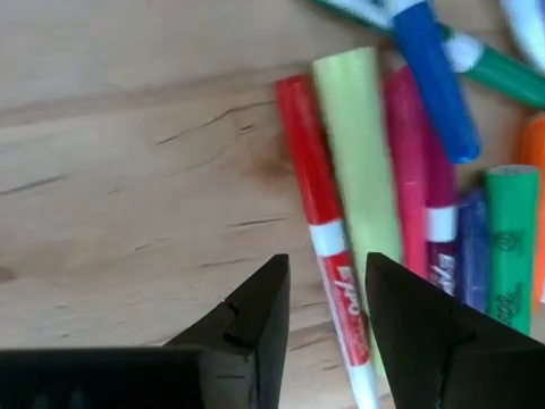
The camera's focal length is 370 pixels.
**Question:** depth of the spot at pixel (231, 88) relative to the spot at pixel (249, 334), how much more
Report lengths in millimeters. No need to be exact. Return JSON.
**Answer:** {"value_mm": 53}

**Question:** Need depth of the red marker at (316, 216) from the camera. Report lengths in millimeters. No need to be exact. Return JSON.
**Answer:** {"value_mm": 119}

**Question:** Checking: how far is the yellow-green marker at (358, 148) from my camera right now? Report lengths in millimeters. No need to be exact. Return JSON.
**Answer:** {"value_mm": 113}

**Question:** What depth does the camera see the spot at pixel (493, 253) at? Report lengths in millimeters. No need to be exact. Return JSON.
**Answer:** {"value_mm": 134}

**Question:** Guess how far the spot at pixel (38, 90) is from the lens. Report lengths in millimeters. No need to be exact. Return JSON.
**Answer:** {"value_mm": 105}

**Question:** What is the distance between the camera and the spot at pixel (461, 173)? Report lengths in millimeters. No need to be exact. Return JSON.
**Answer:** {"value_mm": 137}

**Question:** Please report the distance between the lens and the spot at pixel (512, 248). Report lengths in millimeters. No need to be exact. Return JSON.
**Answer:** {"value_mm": 132}

